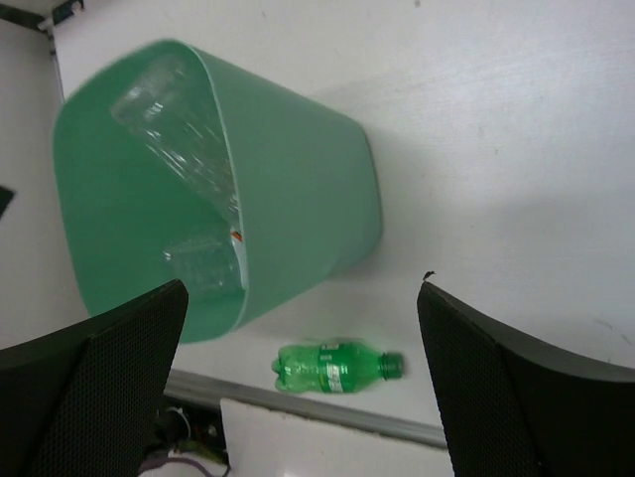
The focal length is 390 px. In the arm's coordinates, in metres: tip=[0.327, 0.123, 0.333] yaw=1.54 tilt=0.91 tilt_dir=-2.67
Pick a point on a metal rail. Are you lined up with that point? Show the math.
Metal rail: at (327, 409)
Where the gripper would land, going straight down: (466, 231)
Offset right in the picture ≈ -0.172 m
Offset up in the picture ≈ -0.260 m
Picture right, in the arm's axes = (cos(yaw), sin(yaw)) = (cos(1.54), sin(1.54)) = (0.031, 1.000)
Picture up, in the arm's axes = (-sin(yaw), cos(yaw)) = (-1.000, 0.031)
Move = offset right × picture right + offset up × picture up = -0.172 × (0.031, 1.000) + (-0.260) × (-1.000, 0.031) = (0.255, -0.180) m
New position = tip + move = (0.327, 0.123) + (0.255, -0.180) = (0.582, -0.057) m
Distance to move = √(0.255² + (-0.180)²) = 0.312 m
Lined up (within 0.02 m)? 0.312 ≥ 0.02, so no
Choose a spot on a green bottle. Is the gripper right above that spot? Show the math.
Green bottle: at (337, 366)
Where the gripper would land, going straight down: (466, 231)
Offset right in the picture ≈ -0.126 m
Offset up in the picture ≈ -0.163 m
Picture right, in the arm's axes = (cos(yaw), sin(yaw)) = (cos(1.54), sin(1.54)) = (0.031, 1.000)
Picture up, in the arm's axes = (-sin(yaw), cos(yaw)) = (-1.000, 0.031)
Move = offset right × picture right + offset up × picture up = -0.126 × (0.031, 1.000) + (-0.163) × (-1.000, 0.031) = (0.159, -0.131) m
New position = tip + move = (0.327, 0.123) + (0.159, -0.131) = (0.486, -0.008) m
Distance to move = √(0.159² + (-0.131)²) = 0.206 m
Lined up (within 0.02 m)? 0.206 ≥ 0.02, so no
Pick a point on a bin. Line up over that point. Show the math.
Bin: at (288, 199)
Where the gripper would land, going straight down: (466, 231)
Offset right in the picture ≈ -0.080 m
Offset up in the picture ≈ 0.034 m
Picture right, in the arm's axes = (cos(yaw), sin(yaw)) = (cos(1.54), sin(1.54)) = (0.031, 1.000)
Picture up, in the arm's axes = (-sin(yaw), cos(yaw)) = (-1.000, 0.031)
Move = offset right × picture right + offset up × picture up = -0.080 × (0.031, 1.000) + 0.034 × (-1.000, 0.031) = (-0.036, -0.079) m
New position = tip + move = (0.327, 0.123) + (-0.036, -0.079) = (0.291, 0.044) m
Distance to move = √((-0.036)² + (-0.079)²) = 0.087 m
Lined up already (within 0.02 m)? 0.087 ≥ 0.02, so no
